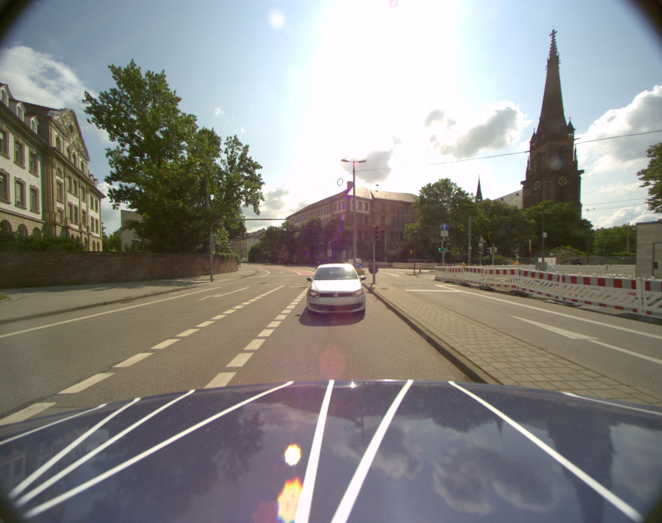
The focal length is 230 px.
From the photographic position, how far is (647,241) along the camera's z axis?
857cm

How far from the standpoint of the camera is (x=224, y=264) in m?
28.9

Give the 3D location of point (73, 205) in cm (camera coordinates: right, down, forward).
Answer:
(-3852, -862, 3458)

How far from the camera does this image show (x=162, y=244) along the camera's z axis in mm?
19885

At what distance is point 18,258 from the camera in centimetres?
1330

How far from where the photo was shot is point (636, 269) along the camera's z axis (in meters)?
8.78

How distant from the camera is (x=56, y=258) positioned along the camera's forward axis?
1448 centimetres

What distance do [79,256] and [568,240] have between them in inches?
3696

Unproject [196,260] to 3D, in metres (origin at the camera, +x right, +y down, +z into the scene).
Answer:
(-13.83, -0.42, 23.73)

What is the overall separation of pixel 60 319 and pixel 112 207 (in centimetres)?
2273

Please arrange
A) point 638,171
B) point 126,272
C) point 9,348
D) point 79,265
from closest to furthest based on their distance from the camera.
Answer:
point 9,348, point 79,265, point 126,272, point 638,171

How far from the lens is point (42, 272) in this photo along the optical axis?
46.1ft

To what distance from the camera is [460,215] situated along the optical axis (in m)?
50.8

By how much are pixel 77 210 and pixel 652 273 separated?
5918cm

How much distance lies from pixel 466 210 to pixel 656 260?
148 ft

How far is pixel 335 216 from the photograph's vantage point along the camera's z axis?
70.2 meters

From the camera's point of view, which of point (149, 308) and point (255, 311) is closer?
point (255, 311)

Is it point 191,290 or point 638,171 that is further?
point 638,171

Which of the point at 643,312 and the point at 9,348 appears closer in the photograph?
the point at 9,348

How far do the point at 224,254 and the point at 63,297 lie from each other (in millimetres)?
18183

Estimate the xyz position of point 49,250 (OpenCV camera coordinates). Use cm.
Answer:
(-1754, -84, 1440)

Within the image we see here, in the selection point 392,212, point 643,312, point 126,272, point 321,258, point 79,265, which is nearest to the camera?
point 643,312

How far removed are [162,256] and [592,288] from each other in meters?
26.1
